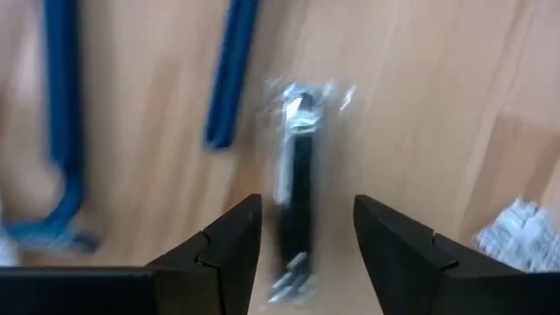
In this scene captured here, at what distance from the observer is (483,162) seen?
11.2 centimetres

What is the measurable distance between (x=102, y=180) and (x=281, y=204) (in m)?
0.07

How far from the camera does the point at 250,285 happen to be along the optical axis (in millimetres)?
88

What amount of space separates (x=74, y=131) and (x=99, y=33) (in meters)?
0.04

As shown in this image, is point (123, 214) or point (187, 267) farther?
point (123, 214)

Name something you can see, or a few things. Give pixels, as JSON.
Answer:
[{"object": "clear wrapper", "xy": [297, 176]}]

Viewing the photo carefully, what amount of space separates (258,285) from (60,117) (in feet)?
0.30

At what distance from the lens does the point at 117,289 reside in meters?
0.03

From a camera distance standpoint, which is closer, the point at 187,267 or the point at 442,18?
the point at 187,267

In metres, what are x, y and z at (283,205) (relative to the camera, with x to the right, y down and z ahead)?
(0.001, 0.018, 0.109)

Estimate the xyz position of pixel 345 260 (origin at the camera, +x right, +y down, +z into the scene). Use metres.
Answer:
(0.026, 0.040, 0.111)

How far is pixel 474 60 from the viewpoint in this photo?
4.32 inches

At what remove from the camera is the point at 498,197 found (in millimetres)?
113

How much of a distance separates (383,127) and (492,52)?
5.1 cm

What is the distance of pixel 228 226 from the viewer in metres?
0.08

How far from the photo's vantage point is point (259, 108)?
10.8 centimetres

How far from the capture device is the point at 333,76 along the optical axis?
0.355 feet
